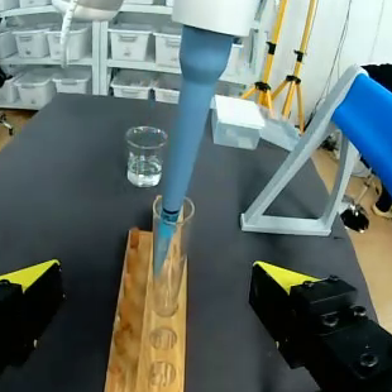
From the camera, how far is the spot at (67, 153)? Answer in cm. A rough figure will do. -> About 47 centimeters from the camera.
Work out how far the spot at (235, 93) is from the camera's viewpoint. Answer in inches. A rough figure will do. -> Its depth is about 83 inches.
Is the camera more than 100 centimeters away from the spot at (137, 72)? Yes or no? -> Yes
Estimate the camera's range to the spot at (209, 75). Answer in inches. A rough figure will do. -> About 3 inches.
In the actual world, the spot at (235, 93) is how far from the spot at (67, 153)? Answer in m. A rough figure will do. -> Roughly 1.91 meters in a straight line.
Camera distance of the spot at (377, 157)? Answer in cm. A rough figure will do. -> Maybe 20 centimeters.
